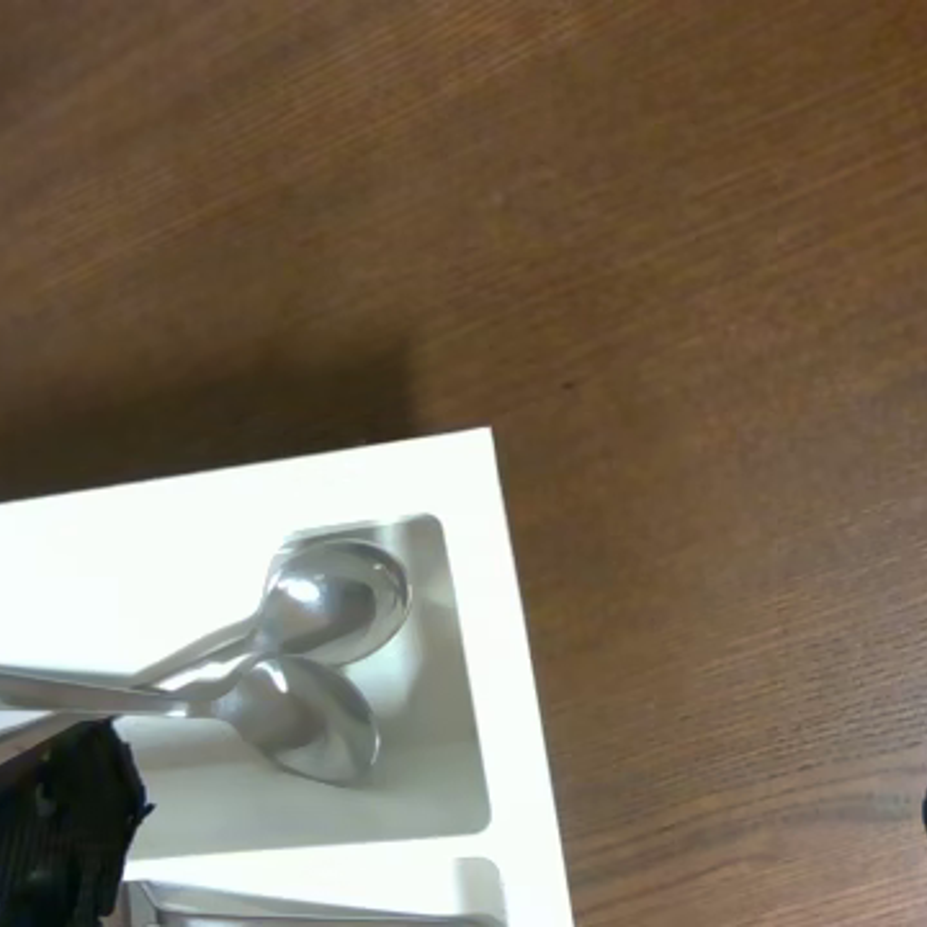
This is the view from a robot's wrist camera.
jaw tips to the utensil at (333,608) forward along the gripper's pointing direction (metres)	0.155
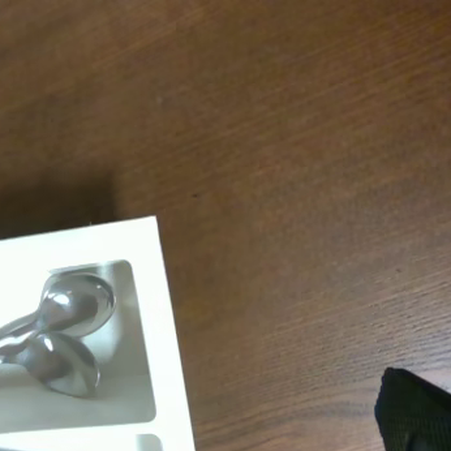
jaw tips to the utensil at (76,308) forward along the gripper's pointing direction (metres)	0.155
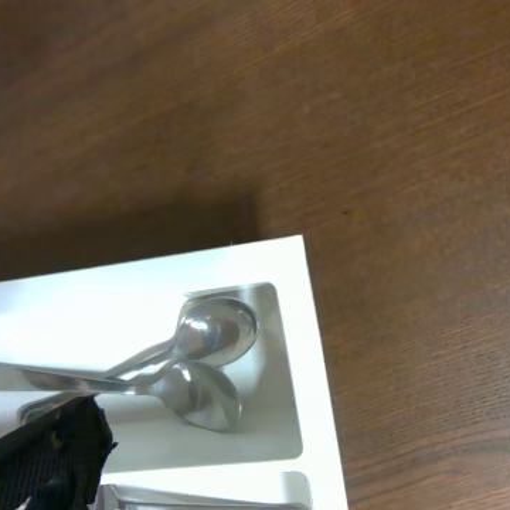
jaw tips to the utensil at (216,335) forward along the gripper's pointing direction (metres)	0.155
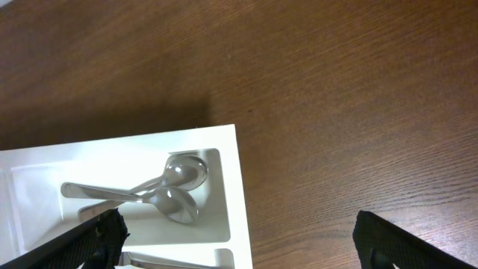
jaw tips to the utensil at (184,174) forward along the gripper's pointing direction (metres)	0.154
